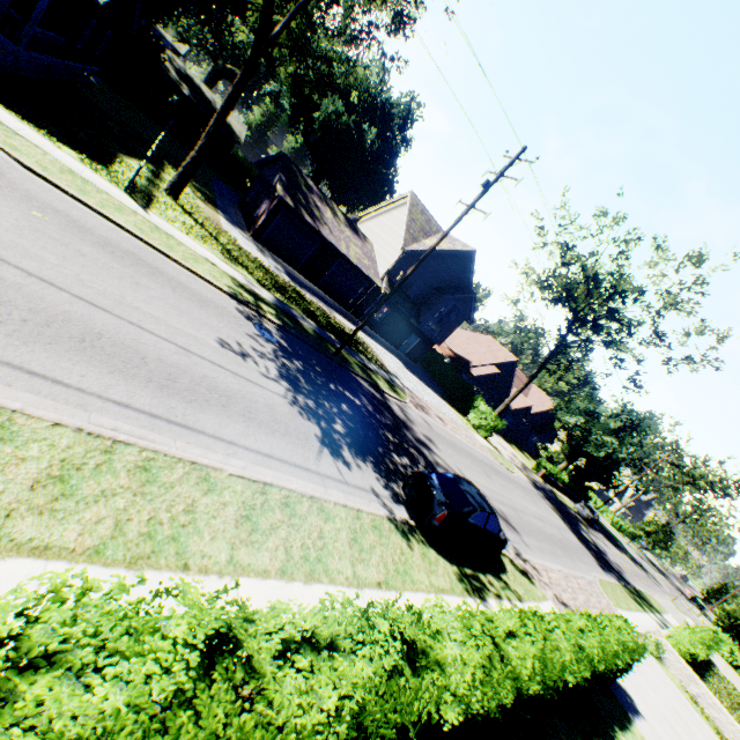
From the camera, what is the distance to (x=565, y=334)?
101 feet

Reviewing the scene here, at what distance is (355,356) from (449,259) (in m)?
16.7

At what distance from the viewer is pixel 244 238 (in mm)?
23688

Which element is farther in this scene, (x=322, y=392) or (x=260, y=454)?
(x=322, y=392)

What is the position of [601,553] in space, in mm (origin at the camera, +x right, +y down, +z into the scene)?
(20481, 16191, 32688)

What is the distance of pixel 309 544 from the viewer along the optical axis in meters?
6.80

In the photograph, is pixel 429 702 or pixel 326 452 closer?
pixel 429 702

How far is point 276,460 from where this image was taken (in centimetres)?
823

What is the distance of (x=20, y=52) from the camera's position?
1426 cm

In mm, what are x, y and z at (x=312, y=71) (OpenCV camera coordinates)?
(-2736, -14288, 17688)

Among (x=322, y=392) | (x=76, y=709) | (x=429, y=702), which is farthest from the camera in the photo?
(x=322, y=392)

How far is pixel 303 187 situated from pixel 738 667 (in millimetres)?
62176

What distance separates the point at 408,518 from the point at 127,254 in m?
11.0

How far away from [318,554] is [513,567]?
10.1 m

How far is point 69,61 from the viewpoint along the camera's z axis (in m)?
19.8

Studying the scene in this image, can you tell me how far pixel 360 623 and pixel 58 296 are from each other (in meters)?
7.83

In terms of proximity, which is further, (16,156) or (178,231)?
(178,231)

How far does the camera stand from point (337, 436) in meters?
11.4

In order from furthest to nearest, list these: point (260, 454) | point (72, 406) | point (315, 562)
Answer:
1. point (260, 454)
2. point (315, 562)
3. point (72, 406)

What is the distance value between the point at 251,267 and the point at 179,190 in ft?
16.0

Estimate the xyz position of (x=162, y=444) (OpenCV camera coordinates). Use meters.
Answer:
(-3.50, 1.26, 6.24)

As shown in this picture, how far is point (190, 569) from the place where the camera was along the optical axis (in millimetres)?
4840

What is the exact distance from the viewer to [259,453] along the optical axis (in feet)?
26.1
